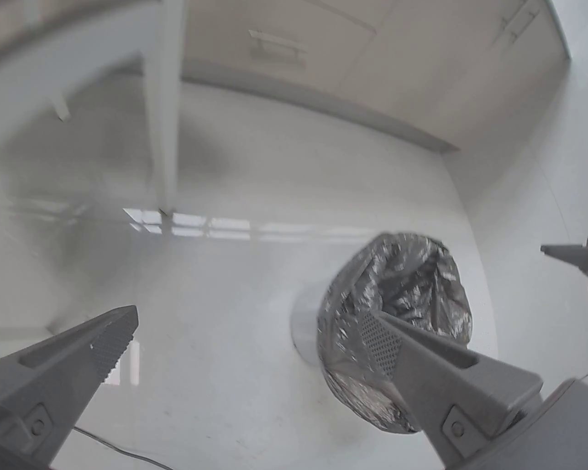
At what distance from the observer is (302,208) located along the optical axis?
58.8 centimetres

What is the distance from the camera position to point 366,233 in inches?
25.94

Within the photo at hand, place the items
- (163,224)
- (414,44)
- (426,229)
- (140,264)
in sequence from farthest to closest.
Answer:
(426,229), (414,44), (163,224), (140,264)

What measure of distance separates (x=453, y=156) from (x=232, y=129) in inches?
43.17

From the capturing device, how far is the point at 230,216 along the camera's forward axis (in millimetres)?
494

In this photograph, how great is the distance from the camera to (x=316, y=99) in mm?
717

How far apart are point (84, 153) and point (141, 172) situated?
0.492 feet

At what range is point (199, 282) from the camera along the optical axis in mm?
421

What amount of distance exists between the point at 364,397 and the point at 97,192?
561 mm

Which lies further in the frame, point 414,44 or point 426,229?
point 426,229

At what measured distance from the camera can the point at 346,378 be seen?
26.5 cm

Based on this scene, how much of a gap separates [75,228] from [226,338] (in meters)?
0.36

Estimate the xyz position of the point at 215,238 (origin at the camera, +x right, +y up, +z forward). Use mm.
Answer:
(-158, -10, 463)

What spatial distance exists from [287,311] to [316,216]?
0.796ft

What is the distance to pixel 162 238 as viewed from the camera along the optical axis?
411 millimetres

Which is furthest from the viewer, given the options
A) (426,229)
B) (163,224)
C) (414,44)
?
(426,229)

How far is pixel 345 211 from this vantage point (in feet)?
2.14

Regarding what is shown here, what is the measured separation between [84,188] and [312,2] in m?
0.64

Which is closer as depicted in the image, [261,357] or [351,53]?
[261,357]

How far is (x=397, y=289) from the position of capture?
0.37 m

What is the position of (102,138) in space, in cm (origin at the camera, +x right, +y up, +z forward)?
(-43.8, 21.6, 39.8)

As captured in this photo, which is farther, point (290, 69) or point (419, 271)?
point (290, 69)

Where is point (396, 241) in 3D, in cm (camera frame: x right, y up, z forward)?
(13.5, -1.1, 31.3)
